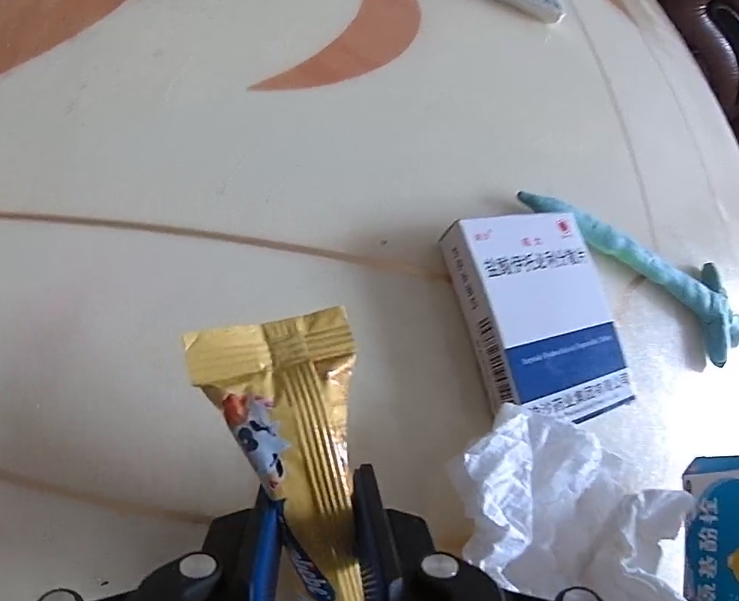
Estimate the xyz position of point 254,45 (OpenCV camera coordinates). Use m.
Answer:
(-0.054, -0.134, 0.207)

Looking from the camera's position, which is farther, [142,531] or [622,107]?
[622,107]

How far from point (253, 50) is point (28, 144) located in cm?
11.8

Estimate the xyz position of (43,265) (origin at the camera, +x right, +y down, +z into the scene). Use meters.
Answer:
(-0.122, -0.018, 0.144)

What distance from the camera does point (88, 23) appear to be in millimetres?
192

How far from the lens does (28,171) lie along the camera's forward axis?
15.5 centimetres

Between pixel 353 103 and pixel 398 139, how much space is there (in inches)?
1.11

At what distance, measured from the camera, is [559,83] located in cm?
26.3

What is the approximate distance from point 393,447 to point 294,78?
0.563ft

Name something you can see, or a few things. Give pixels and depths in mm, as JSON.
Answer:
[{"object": "gold snack wrapper", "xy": [298, 426], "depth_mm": 95}, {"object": "table", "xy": [96, 201], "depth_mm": 158}]

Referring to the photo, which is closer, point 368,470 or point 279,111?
point 368,470

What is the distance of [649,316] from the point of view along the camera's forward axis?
0.697 ft

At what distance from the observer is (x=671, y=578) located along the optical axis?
0.167 metres

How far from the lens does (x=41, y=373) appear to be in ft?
0.428

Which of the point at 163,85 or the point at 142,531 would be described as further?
the point at 163,85

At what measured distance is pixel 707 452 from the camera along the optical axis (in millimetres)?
198

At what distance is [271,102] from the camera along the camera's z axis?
0.195 meters

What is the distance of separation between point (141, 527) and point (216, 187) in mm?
129
